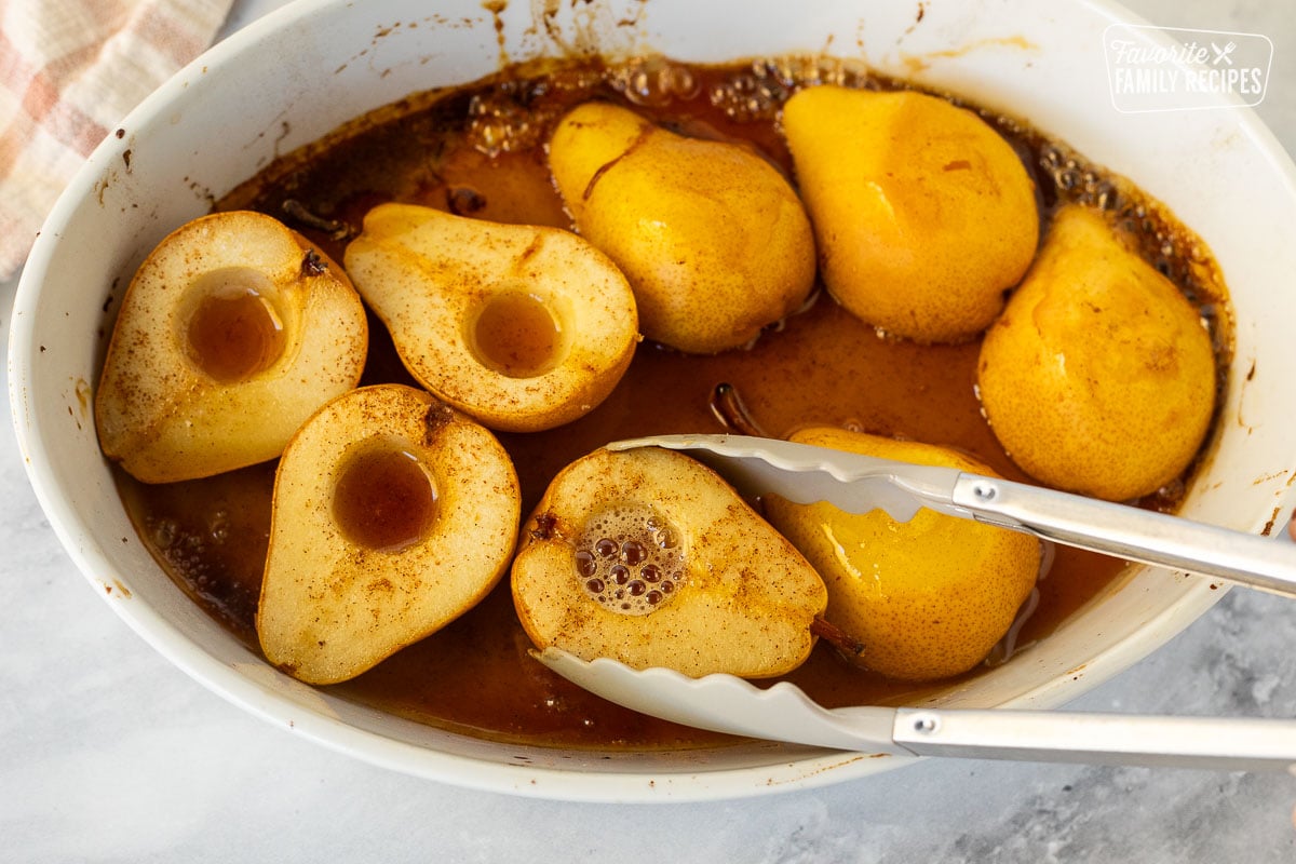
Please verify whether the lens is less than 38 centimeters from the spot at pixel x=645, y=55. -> No.
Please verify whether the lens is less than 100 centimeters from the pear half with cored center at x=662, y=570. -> Yes.
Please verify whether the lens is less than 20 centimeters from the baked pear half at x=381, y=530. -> No.
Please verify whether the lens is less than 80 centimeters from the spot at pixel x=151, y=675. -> Yes.
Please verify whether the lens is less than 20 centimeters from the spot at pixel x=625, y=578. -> No.
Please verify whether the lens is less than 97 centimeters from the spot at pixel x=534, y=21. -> Yes.
